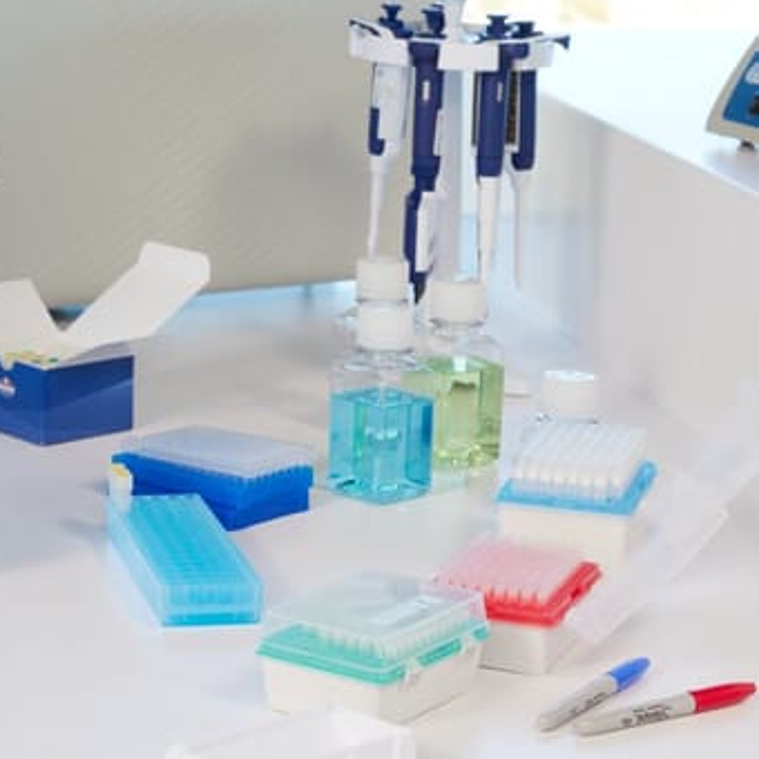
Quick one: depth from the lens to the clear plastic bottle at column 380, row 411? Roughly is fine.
227 cm
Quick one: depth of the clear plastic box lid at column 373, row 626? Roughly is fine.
193 cm
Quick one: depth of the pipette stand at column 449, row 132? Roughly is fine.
250 cm
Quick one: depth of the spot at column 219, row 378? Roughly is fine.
258 cm
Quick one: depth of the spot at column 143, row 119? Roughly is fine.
273 cm
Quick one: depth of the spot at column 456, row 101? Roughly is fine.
251 cm
